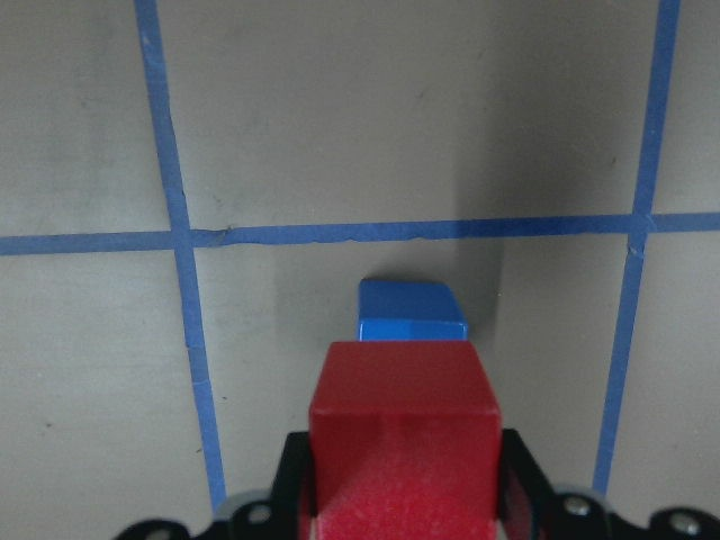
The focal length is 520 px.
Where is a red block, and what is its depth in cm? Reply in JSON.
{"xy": [406, 426], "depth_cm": 13.9}
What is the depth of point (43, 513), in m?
0.326
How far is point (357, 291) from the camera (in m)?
0.281
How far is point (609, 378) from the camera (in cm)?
30.2
